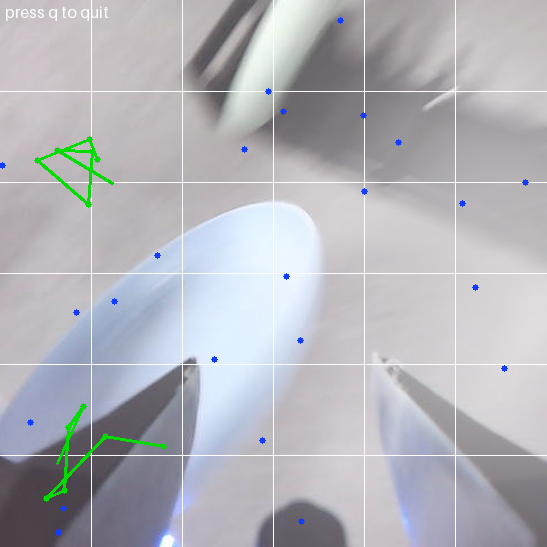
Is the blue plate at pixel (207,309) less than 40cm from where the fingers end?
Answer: Yes
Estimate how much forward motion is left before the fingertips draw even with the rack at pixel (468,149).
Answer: ~37.6cm
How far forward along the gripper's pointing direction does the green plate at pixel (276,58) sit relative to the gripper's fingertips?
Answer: ~29.3cm
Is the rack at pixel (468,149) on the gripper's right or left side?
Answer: Right
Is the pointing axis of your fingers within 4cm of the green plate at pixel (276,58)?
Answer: No
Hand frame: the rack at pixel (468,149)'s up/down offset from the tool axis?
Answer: 0.4cm up
